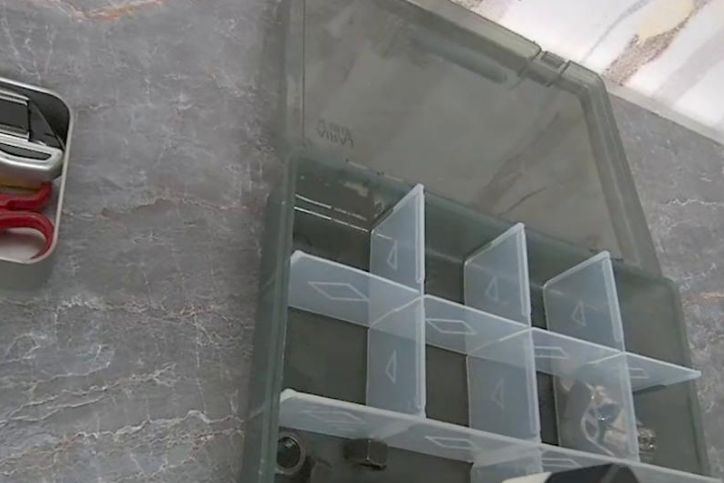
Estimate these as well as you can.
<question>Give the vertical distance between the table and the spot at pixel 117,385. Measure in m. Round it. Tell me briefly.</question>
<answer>Its height is 0.00 metres.</answer>
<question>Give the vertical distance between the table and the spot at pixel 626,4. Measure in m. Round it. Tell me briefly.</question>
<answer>It's 0.04 metres up.</answer>
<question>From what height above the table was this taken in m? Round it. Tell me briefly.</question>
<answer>The camera is at 0.29 metres.</answer>
